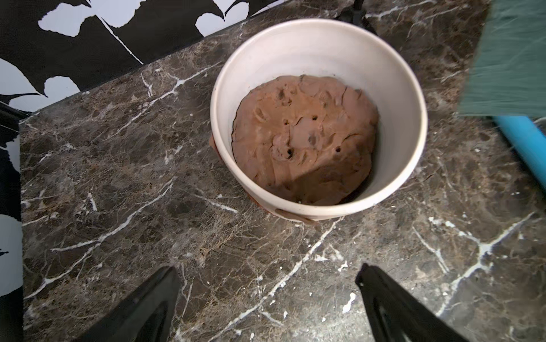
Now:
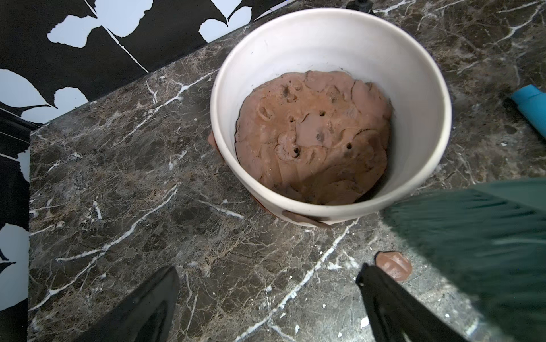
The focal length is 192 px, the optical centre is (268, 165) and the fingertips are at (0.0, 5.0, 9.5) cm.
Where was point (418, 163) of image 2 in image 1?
[398, 167]
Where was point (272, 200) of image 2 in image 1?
[265, 198]
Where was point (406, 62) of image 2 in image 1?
[391, 74]
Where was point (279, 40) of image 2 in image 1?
[276, 46]
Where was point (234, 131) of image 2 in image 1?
[231, 131]
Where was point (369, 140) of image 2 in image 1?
[356, 144]
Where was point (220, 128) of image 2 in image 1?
[219, 128]
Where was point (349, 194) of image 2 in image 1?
[336, 194]
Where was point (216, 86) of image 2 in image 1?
[216, 89]
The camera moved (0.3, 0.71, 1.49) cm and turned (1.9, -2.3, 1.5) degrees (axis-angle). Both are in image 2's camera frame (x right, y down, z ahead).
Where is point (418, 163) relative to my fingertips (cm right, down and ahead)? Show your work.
Match in image 1: (398, 167)
Lens distortion: small
Without the rotation = (398, 167) rotated by (-1.9, 2.3, -1.5) degrees = (410, 170)
Disparity in x = 410 - 418 = -8 px, too small to triangulate
Depth by eye ≈ 15.1 cm
Right of the camera = (x - centre x) · depth / focal length = (418 - 268) · 15.1 / 192 = 11.8 cm
Down from the camera = (y - centre y) · depth / focal length = (163 - 165) · 15.1 / 192 = -0.2 cm
Offset = (right, down, depth) - fingertips = (11.8, -0.2, 15.1) - (0.0, 5.0, 9.5) = (11.8, -5.2, 5.6) cm
Is that point where the fingertips would close? no
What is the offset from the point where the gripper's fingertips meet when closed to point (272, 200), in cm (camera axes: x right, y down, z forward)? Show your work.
Match in image 1: (265, 198)
Lens distortion: small
Without the rotation = (265, 198) rotated by (-1.9, 2.3, -1.5) degrees = (274, 205)
Disparity in y = 205 - 200 = 5 px, too small to triangulate
Depth by eye ≈ 14.1 cm
Right of the camera ≈ 0.3 cm
Down from the camera ≈ 2.4 cm
Offset = (right, down, depth) - fingertips = (0.3, 2.4, 14.1) - (0.0, 5.0, 9.5) = (0.3, -2.6, 4.6) cm
Is that point where the fingertips would close? no
